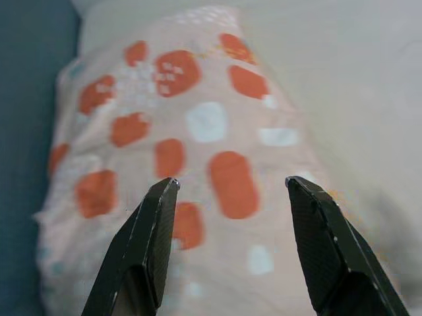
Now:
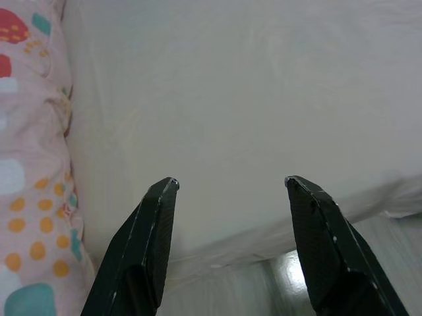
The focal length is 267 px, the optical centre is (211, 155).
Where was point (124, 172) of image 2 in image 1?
[370, 187]
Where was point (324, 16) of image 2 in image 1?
out of view
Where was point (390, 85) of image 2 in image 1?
out of view
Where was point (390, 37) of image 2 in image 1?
out of view
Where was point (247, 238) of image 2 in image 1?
out of view
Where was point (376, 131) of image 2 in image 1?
out of view
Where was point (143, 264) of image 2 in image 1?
on the gripper
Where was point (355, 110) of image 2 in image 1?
out of view
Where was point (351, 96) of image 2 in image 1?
out of view
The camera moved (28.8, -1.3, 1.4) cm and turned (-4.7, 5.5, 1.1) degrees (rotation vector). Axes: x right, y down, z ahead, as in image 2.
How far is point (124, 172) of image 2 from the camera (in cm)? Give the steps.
Match in image 1: (370, 187)
Lens distortion: small
With the camera's turn undone = (370, 187) rotated by (4.7, -5.5, -1.1) degrees = (337, 161)
Parallax in x = 337 − 124 = 213 px
Pixels from centre = 337 − 211 = 126 px
Depth = (focal length × move right − pixels from centre × move ahead) / parallax = (267 × 28.8 − 126 × 1.4) / 213 = (7689.6 − 176.4) / 213 = 7513.2 / 213 = 35.3 cm
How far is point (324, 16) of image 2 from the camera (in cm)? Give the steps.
Match in image 1: out of view, so can't triangulate
Estimated depth ≈ 44.3 cm
